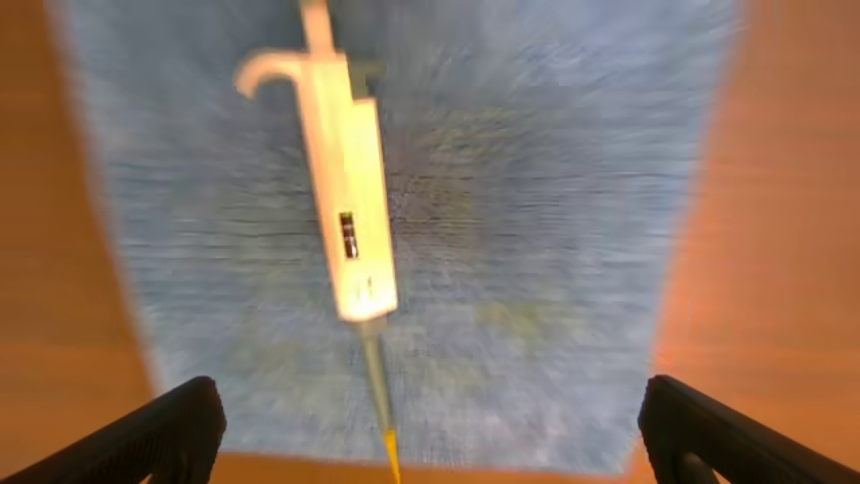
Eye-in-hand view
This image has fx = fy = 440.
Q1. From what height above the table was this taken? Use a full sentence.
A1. The lens's height over the table is 0.216m.

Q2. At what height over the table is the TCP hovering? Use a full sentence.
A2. To bring its tips level with the table, the hand must descend 0.137m.

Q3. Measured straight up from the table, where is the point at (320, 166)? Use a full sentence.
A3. Measured up from the table, the point at (320, 166) is at 0.025m.

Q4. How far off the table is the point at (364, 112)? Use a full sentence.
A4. Measured up from the table, the point at (364, 112) is at 0.023m.

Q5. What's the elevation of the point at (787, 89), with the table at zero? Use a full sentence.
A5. Measured up from the table, the point at (787, 89) is at 0.000m.

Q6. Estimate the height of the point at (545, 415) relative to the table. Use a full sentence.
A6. The point at (545, 415) is 0.000m above the table.

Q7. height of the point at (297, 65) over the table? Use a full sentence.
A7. The point at (297, 65) is 0.024m above the table.

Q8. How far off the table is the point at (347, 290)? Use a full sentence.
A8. Measured up from the table, the point at (347, 290) is at 0.024m.

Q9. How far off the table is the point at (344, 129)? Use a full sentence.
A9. Relative to the table, the height of the point at (344, 129) is 0.025m.

